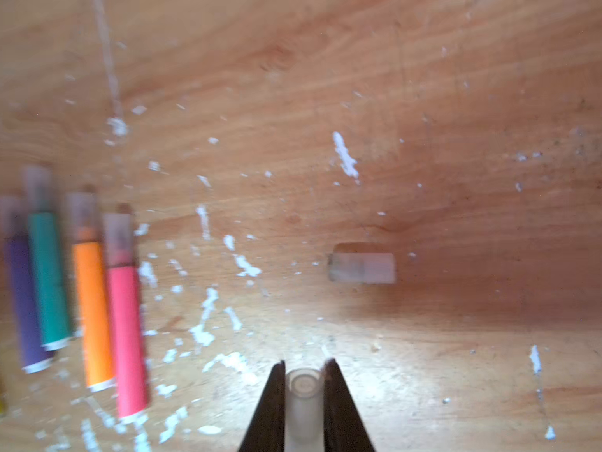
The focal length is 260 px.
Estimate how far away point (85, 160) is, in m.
0.209
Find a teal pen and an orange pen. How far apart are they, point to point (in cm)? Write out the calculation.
Teal pen: pixel (37, 176), depth ≈ 21.0 cm
Orange pen: pixel (84, 215), depth ≈ 19.8 cm
Difference in the image plane ≈ 5.7 cm
Depth difference = 21.0 − 19.8 = 1.2 cm
Straight-line distance = √(difference in the image plane² + depth difference²) = √(5.7² + 1.2²) = 5.8 cm
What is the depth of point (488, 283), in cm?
13.7
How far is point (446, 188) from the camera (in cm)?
14.3
